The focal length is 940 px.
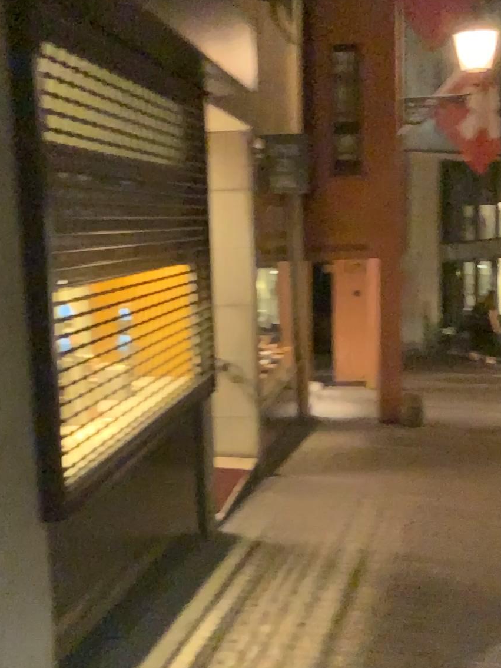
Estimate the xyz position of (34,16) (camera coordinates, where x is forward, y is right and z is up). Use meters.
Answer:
(3.33, -0.76, 1.11)

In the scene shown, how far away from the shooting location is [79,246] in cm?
379

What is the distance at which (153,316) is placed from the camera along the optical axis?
15.6 ft

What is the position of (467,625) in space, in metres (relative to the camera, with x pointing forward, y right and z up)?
(4.60, 1.06, -1.43)

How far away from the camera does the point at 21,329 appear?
328cm

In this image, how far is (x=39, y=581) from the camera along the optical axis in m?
3.43

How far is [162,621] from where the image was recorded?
4.56 meters

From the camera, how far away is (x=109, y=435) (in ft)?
13.7

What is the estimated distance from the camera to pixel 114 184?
165 inches

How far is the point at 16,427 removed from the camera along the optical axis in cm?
326

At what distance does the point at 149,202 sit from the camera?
4.69 meters
